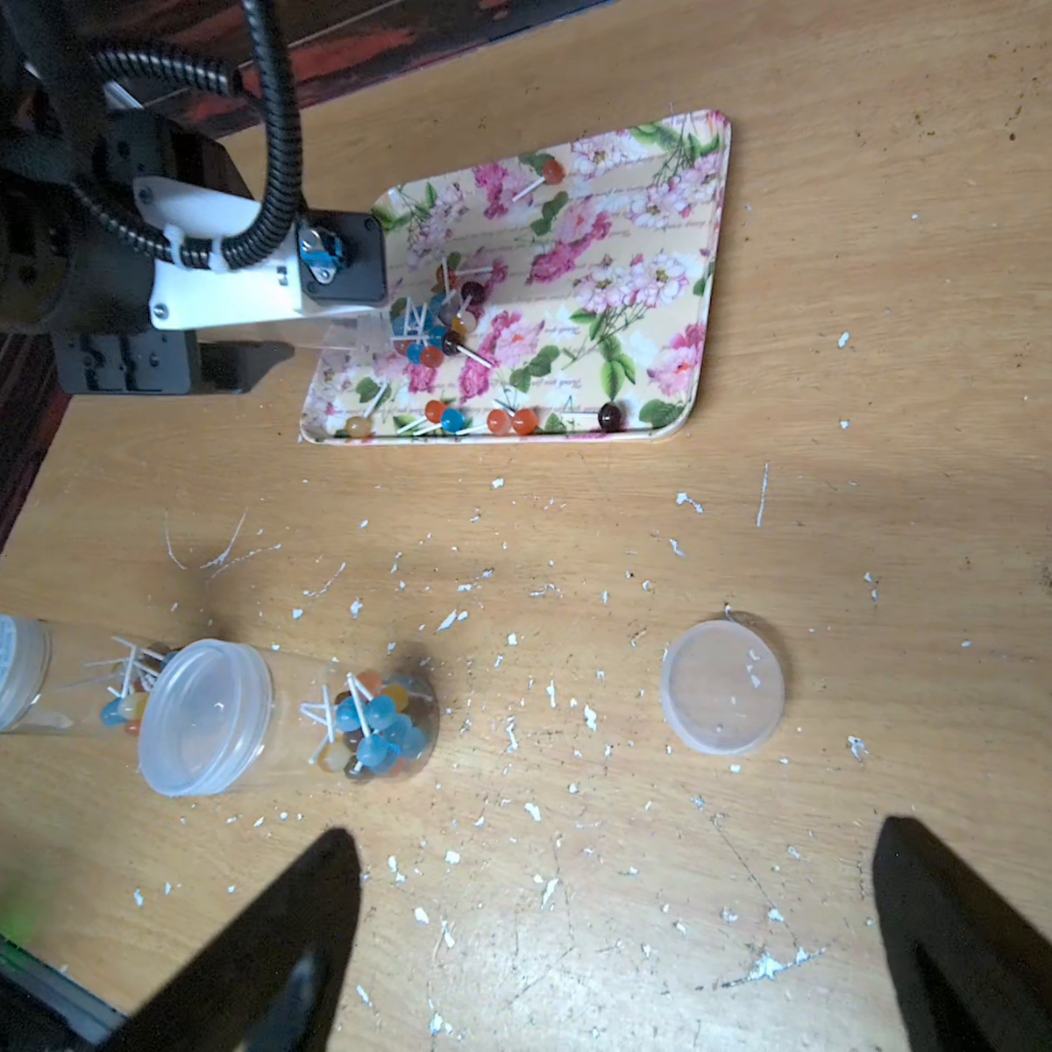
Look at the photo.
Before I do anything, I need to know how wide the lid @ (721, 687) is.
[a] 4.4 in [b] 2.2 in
[b] 2.2 in

